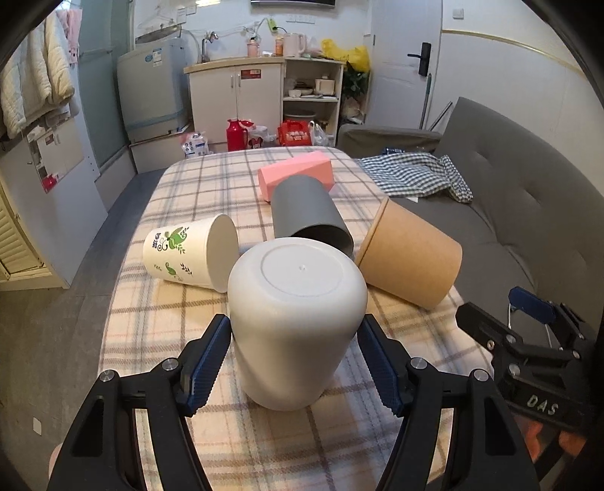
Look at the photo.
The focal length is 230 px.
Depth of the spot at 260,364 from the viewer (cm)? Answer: 10.3 centimetres.
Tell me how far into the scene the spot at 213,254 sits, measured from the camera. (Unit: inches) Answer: 7.3 inches.
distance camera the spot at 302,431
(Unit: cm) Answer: 13.6 centimetres.
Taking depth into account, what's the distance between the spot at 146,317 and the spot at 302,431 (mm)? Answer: 177 millimetres.
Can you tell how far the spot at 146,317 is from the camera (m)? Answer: 0.191 metres.
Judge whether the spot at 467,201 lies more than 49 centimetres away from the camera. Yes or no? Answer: Yes.
